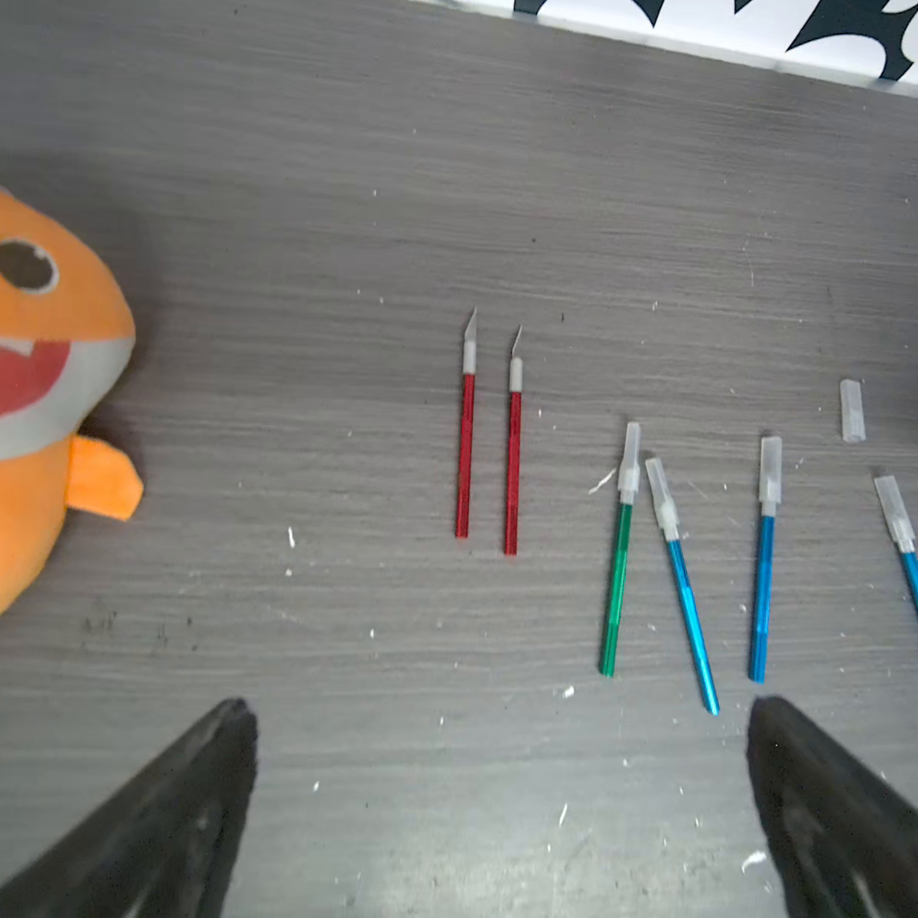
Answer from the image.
[INFO] the loose cap axial distance ahead of gripper: 10.4 inches
[INFO] hand lateral shift for the loose cap: right by 9.8 inches
